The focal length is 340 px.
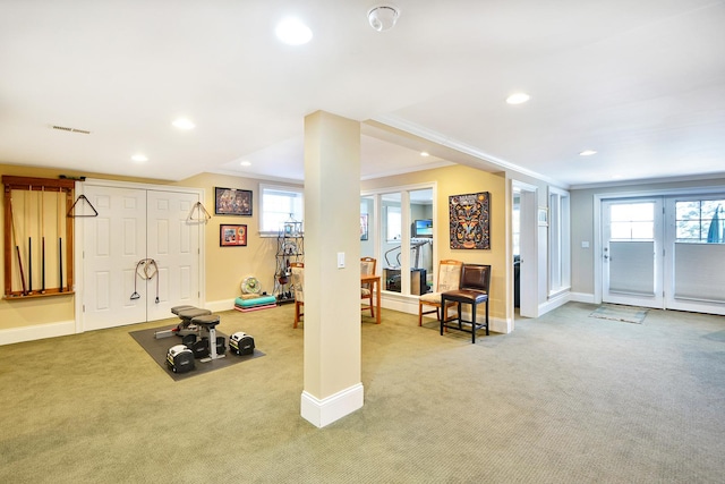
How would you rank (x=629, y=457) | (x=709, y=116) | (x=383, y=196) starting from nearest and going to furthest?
(x=629, y=457) < (x=709, y=116) < (x=383, y=196)

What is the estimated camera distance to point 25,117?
2584mm

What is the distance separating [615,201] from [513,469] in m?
6.53

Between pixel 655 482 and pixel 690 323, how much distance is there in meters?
4.73

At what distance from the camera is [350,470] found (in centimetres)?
194

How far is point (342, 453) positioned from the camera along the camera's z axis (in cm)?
209

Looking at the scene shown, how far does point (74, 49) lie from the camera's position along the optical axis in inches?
64.9

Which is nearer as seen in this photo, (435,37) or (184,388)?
(435,37)

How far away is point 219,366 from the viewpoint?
3.48 m

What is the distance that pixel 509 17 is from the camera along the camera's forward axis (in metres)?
1.43

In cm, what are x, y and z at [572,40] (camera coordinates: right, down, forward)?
(101, -97, 161)

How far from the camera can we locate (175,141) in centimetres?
334

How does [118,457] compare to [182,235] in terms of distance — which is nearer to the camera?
[118,457]

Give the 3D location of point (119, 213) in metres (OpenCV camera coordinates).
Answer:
(-3.66, -0.43, 5.07)

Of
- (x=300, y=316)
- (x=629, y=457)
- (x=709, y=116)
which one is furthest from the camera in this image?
(x=300, y=316)

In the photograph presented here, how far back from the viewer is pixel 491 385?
9.98 ft

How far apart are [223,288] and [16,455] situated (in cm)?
398

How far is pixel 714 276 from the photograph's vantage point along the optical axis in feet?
18.6

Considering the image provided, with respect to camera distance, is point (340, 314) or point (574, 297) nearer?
point (340, 314)

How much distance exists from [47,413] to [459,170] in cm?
526

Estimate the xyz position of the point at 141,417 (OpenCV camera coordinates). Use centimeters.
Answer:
(-166, 132, 253)

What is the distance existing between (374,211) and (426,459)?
4.64 m

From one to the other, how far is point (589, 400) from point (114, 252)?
241 inches
